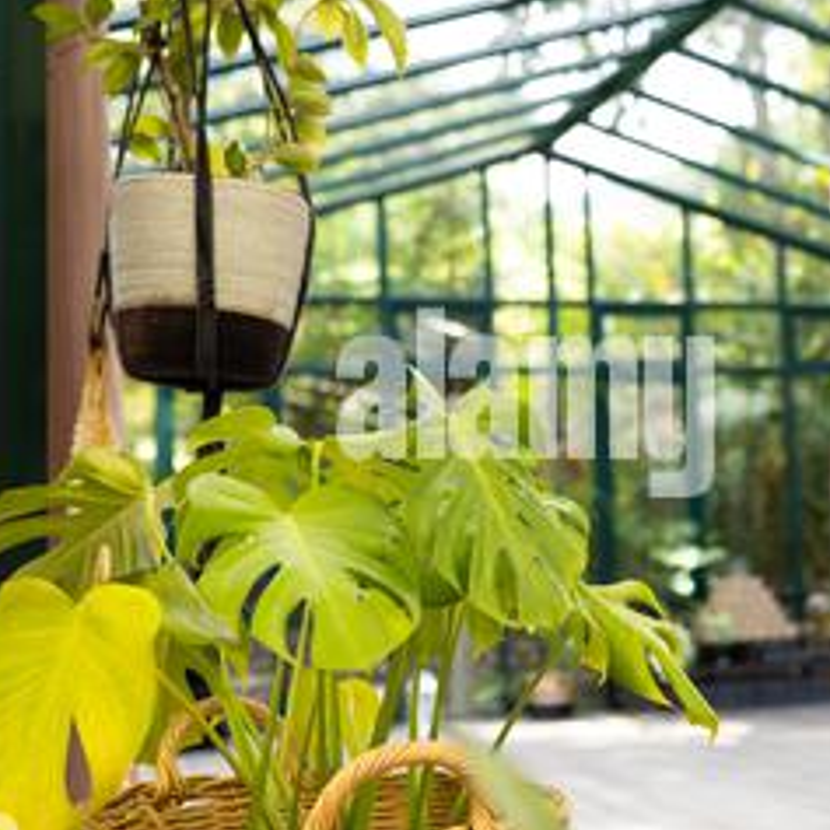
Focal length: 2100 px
[INFO] measured depth of the white woven planter located at (236, 246): 2.2 m
[INFO] longest side of the white woven planter located at (236, 246): 0.2 m
[INFO] the monstera leaf located at (47, 712) range from camera: 1.6 m
